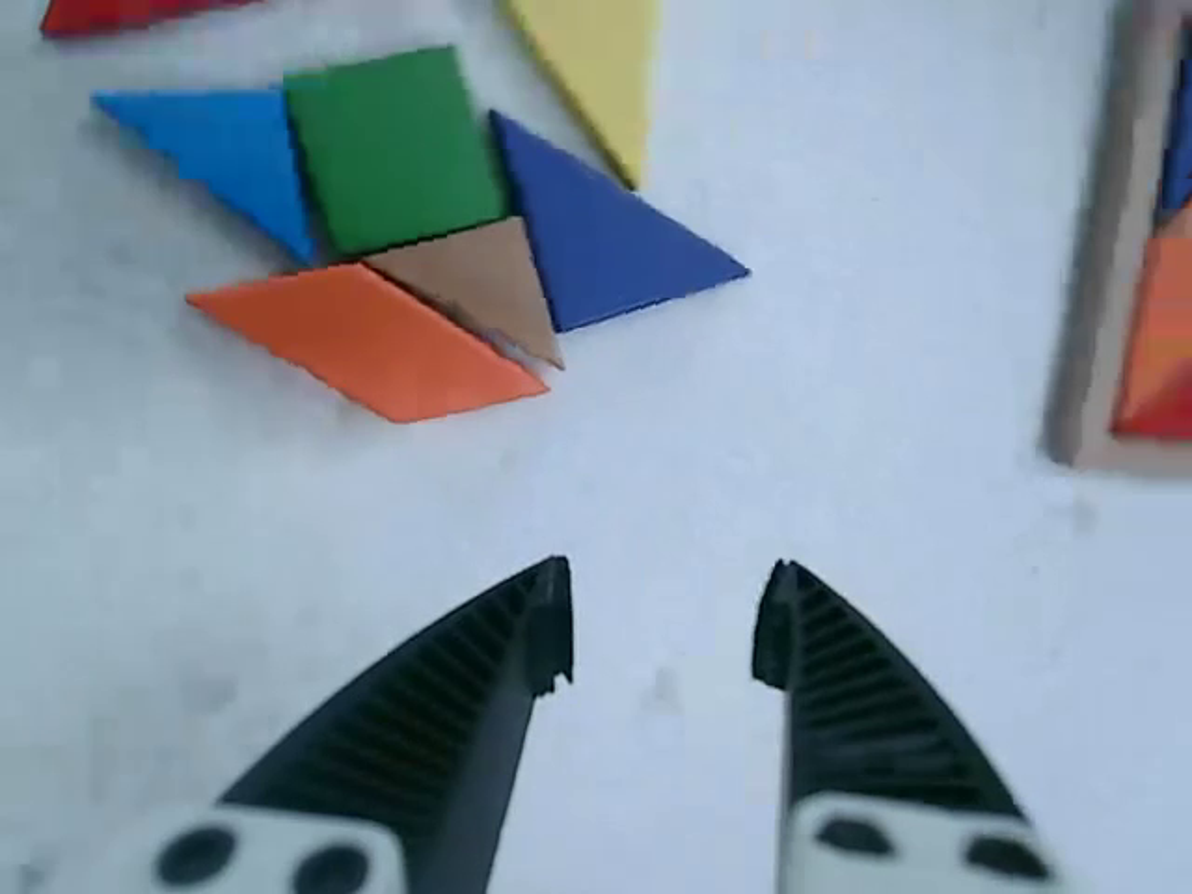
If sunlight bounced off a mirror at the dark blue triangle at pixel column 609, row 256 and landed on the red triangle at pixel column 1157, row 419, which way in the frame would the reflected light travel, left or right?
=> right
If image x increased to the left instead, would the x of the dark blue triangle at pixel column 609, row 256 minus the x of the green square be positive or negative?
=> negative
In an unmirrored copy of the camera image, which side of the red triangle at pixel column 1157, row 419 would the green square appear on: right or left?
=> left
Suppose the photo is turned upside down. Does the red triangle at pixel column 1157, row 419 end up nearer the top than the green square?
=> yes
